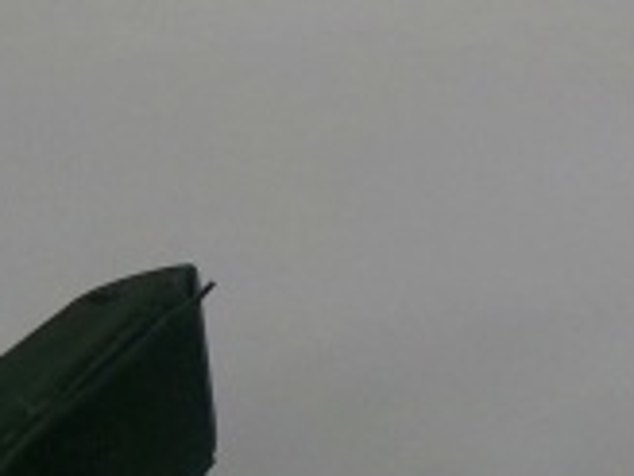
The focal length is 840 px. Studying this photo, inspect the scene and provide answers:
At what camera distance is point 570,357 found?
19.3 centimetres

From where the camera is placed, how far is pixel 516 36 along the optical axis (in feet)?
1.03

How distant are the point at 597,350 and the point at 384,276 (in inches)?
2.29

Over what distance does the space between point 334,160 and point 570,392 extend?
0.356ft

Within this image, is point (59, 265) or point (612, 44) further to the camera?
point (612, 44)

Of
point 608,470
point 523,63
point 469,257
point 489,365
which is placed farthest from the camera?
point 523,63

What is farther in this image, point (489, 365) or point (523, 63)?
point (523, 63)

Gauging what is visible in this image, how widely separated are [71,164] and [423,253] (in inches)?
4.30

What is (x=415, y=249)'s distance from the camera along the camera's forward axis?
0.744 ft

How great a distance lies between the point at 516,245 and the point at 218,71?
131mm

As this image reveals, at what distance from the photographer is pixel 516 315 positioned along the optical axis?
0.674 ft

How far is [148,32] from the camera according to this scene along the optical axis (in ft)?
1.07

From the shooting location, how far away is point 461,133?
267mm

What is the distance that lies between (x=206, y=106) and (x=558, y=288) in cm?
13.5

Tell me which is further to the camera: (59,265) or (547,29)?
(547,29)

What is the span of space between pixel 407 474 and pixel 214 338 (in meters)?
0.06

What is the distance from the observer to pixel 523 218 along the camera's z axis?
23.3 cm

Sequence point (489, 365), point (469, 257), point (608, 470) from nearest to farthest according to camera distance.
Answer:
point (608, 470), point (489, 365), point (469, 257)

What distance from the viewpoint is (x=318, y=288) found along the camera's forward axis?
0.22 meters

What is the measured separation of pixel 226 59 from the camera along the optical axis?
12.18 inches

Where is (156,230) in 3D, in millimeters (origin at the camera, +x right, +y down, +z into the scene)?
(-41, -2, 240)

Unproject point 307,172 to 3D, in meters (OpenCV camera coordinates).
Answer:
(-0.002, -0.020, 0.256)

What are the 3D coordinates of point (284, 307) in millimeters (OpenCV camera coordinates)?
(-7, 17, 214)
